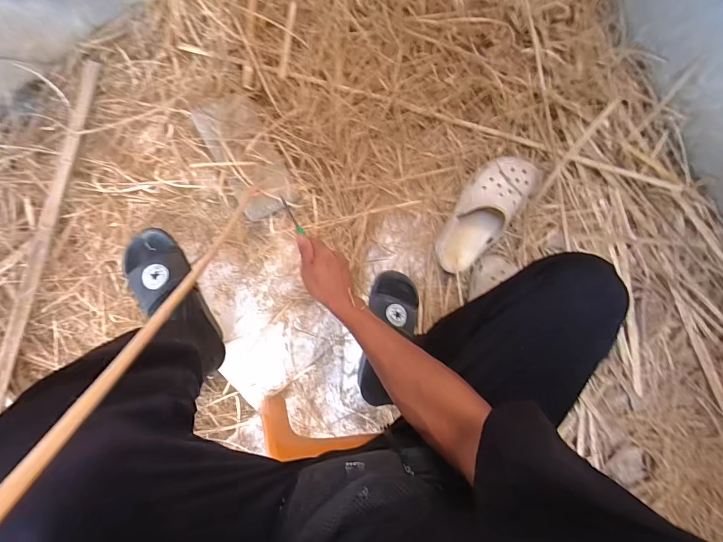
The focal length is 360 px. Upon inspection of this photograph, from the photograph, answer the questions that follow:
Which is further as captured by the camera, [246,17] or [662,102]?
[662,102]

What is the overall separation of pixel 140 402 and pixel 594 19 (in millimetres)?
998

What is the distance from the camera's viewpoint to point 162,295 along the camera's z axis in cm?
62.8

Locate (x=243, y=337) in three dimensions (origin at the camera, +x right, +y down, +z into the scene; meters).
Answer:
(-0.232, 0.132, 0.712)

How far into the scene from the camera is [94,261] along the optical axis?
0.66 m

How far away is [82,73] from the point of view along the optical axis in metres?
0.62

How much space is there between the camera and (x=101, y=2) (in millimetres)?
579

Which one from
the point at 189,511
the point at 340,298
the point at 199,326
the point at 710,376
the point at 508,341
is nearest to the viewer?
the point at 189,511

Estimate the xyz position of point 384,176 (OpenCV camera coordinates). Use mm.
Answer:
(47, -190, 727)

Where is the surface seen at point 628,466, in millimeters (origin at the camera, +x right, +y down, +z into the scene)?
(643, 471, 873)

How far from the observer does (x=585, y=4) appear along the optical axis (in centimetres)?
72.2

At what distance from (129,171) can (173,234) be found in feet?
0.44

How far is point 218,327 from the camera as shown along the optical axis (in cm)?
69.5

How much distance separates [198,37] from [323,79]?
0.24 metres

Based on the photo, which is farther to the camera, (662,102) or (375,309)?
(662,102)

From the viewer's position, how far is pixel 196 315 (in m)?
0.65

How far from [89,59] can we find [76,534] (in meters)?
0.70

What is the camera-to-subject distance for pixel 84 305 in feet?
2.18

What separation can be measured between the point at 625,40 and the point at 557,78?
17.8cm

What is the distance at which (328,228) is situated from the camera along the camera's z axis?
0.69 meters

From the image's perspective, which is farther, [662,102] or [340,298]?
[662,102]

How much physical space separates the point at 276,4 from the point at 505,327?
68.9 cm

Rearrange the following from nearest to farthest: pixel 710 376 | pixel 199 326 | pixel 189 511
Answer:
pixel 189 511
pixel 199 326
pixel 710 376
